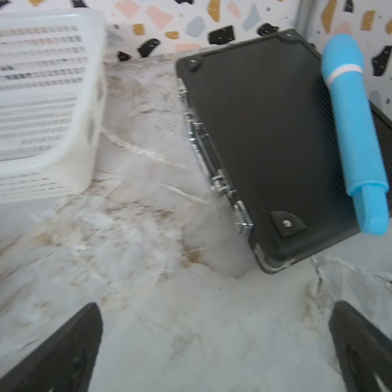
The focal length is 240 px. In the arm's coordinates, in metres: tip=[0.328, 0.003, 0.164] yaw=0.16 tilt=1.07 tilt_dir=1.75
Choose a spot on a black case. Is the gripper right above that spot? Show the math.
Black case: at (279, 135)
Spot straight below the gripper: (223, 337)
Offset right in the image ≈ 0.064 m
Offset up in the image ≈ 0.175 m
Image right, in the arm's axes = (cos(yaw), sin(yaw)) = (cos(0.16), sin(0.16)) = (0.987, 0.159)
Image up, in the arm's axes = (-sin(yaw), cos(yaw)) = (-0.159, 0.987)
Move = offset right × image right + offset up × image up = 0.064 × (0.987, 0.159) + 0.175 × (-0.159, 0.987) = (0.035, 0.183) m
Goal = tip + move = (0.328, 0.003) + (0.035, 0.183) = (0.363, 0.186) m
Length of the move = √(0.035² + 0.183²) = 0.186 m
Lined up (within 0.02 m)? 0.186 ≥ 0.02, so no
